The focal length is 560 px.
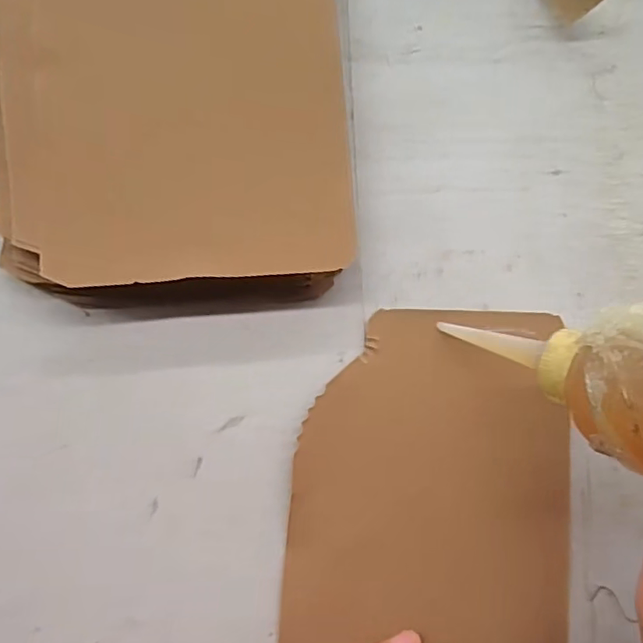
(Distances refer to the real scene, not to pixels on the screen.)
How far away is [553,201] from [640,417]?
0.156m

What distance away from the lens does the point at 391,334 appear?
0.926 feet

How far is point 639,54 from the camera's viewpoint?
0.999 ft

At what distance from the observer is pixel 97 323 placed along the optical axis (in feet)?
0.968

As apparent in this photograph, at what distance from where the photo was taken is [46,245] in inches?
10.75

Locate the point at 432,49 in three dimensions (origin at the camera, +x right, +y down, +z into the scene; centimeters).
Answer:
(6.4, -14.7, 31.3)

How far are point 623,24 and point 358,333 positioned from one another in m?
0.230

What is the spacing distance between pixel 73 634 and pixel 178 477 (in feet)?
0.265

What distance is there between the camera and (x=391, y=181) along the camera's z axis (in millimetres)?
300

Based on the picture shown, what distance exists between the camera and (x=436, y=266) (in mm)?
290

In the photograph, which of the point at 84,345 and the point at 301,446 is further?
the point at 84,345

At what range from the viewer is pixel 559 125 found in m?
0.301

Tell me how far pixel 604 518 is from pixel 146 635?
0.744 feet

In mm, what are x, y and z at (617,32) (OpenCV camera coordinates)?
(169, -162, 307)

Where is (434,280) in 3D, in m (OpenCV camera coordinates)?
(0.061, -0.020, 0.288)

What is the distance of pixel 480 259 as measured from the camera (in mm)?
289

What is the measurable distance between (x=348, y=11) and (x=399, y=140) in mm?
77

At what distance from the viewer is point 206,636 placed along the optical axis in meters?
0.262

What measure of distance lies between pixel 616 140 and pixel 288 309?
20.4cm

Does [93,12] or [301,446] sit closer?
[301,446]

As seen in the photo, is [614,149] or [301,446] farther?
[614,149]
